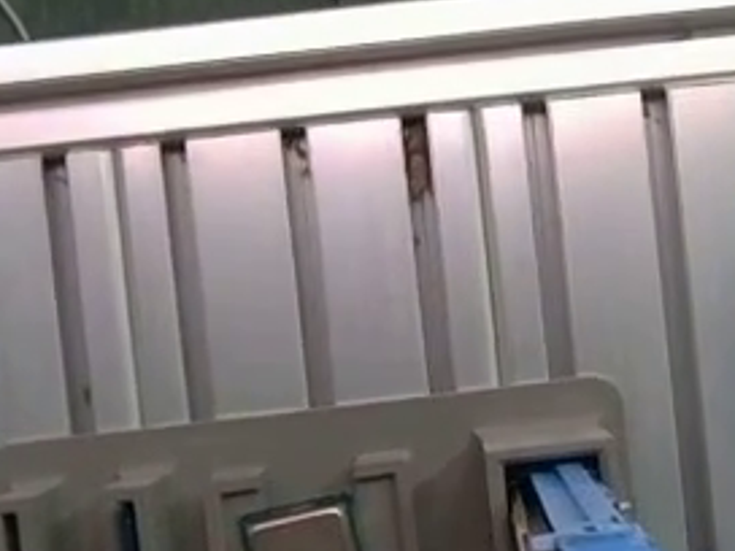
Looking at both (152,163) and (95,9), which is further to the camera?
(95,9)

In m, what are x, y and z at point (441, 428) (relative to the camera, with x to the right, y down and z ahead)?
(0.024, 0.049, 0.344)

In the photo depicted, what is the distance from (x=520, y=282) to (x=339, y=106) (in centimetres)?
8.3

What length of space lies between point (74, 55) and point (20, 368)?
105 millimetres

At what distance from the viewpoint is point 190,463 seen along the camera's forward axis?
35.1 cm

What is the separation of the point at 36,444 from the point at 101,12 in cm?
96.6

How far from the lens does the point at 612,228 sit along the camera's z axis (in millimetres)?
351

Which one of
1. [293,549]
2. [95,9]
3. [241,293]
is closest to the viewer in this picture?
[293,549]

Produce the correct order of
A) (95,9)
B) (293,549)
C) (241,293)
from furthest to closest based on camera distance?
1. (95,9)
2. (241,293)
3. (293,549)

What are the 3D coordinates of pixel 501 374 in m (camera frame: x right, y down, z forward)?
(0.044, 0.033, 0.352)

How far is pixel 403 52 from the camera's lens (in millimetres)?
362

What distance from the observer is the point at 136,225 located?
364mm

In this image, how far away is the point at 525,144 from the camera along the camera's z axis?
358 millimetres

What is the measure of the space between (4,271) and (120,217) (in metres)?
0.043

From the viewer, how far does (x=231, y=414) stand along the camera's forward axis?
0.357 m

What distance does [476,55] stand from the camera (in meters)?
0.363

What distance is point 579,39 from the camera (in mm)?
360

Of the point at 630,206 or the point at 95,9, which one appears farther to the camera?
the point at 95,9

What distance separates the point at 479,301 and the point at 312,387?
0.062m

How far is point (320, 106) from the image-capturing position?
0.359m

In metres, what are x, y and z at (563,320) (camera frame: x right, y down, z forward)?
(0.065, 0.015, 0.352)

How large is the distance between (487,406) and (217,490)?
0.293 ft

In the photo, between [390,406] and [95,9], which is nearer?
[390,406]
